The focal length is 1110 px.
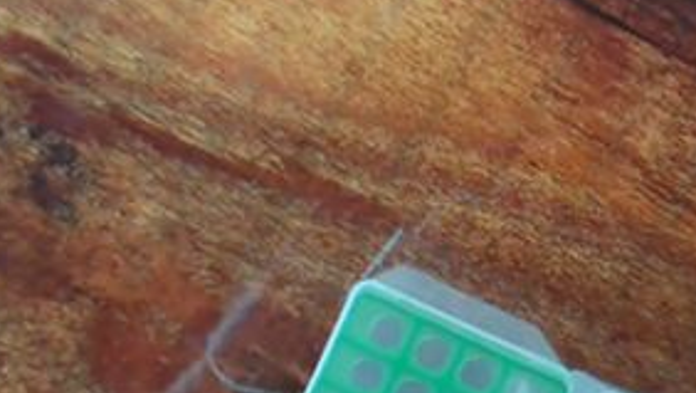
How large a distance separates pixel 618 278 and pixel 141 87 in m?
0.239

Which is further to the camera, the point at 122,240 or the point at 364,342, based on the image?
the point at 122,240

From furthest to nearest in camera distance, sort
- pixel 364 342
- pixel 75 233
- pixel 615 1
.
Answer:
pixel 75 233 → pixel 615 1 → pixel 364 342

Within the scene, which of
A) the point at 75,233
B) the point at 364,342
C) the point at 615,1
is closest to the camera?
the point at 364,342

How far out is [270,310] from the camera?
0.537m

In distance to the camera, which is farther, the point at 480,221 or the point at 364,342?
the point at 480,221

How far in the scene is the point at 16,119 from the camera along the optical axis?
0.549 meters

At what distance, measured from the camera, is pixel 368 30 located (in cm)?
52.8

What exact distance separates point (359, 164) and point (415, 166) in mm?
27

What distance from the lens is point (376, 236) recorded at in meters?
0.530

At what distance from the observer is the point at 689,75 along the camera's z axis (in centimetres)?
51.0

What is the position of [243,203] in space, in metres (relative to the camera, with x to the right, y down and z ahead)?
(-0.048, 0.004, 0.537)

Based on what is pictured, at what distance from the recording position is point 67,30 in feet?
1.787

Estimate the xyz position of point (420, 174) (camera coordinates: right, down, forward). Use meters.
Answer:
(0.034, -0.011, 0.527)

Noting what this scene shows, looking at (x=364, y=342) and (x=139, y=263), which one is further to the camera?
(x=139, y=263)

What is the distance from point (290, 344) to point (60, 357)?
0.349 ft

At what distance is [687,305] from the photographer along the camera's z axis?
1.681ft

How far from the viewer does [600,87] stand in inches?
20.28

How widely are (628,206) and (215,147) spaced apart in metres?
0.195

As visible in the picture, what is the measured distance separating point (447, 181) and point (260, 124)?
0.091 m

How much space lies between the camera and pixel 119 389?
0.546 metres

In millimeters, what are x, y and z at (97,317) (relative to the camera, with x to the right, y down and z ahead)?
(-115, 57, 547)

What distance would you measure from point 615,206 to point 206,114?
196 millimetres
